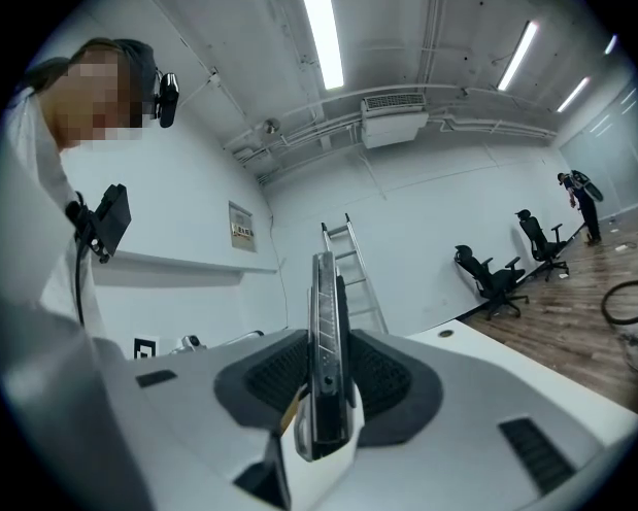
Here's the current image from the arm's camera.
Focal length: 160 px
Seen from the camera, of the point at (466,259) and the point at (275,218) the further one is the point at (275,218).
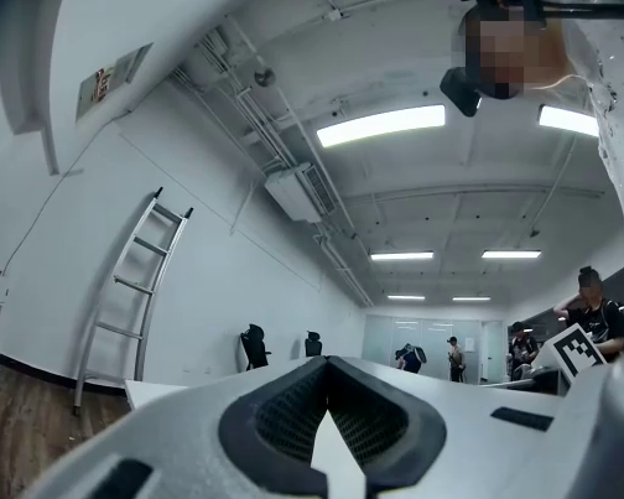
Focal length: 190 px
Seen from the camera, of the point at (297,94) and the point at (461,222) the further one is the point at (461,222).
